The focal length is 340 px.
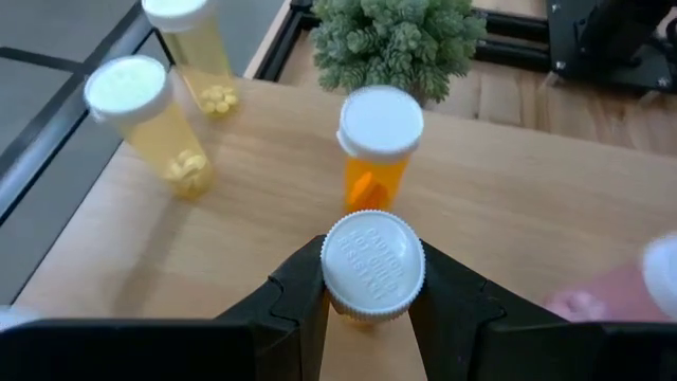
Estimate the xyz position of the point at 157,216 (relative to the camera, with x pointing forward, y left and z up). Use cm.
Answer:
(15.5, 8.3, -1.1)

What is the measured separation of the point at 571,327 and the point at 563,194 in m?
0.148

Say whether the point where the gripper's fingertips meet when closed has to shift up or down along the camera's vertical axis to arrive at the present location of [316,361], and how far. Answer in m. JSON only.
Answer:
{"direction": "down", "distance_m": 0.019}

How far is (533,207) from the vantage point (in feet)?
0.519

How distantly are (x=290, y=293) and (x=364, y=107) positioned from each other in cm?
6.4

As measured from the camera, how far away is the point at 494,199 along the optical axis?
0.524 feet

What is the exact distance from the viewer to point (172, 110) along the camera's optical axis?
12.3cm

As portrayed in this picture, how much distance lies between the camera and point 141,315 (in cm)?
13.4

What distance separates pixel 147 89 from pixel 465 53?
0.870 feet

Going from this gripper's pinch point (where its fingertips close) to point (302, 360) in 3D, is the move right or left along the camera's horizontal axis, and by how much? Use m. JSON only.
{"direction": "left", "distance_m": 0.017}

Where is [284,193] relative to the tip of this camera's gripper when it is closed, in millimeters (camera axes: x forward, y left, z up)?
(51, 37, 19)

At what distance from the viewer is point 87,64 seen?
1556 millimetres

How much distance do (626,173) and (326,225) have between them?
0.498ft

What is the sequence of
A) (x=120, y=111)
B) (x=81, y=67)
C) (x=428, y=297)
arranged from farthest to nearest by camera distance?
(x=81, y=67) → (x=120, y=111) → (x=428, y=297)

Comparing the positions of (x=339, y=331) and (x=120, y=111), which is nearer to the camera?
(x=120, y=111)

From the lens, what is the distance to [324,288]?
8.1 centimetres

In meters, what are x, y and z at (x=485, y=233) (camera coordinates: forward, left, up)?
(0.151, -0.064, -0.018)

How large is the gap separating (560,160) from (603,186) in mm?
23

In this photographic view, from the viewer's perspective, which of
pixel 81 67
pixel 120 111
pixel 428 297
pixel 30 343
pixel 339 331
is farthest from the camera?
pixel 81 67

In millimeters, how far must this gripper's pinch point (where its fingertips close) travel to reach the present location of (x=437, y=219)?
56

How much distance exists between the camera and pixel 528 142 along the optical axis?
177 millimetres

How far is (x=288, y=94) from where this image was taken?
191 millimetres

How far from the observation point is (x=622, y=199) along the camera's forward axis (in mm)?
161

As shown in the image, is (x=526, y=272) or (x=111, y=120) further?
(x=526, y=272)

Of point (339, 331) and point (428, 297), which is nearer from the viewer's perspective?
point (428, 297)

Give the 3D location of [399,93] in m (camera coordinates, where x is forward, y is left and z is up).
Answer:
(0.111, -0.019, 0.032)

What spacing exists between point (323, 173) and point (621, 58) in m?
0.400
